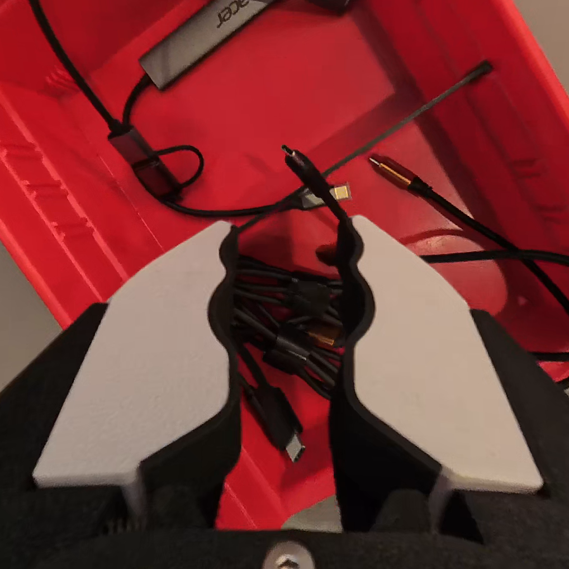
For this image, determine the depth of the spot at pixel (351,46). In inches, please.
about 9.7 in
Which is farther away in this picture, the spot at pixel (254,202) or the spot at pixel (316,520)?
the spot at pixel (316,520)
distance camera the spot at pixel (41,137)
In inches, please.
about 9.4 in
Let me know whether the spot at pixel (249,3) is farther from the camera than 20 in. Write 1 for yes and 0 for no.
0
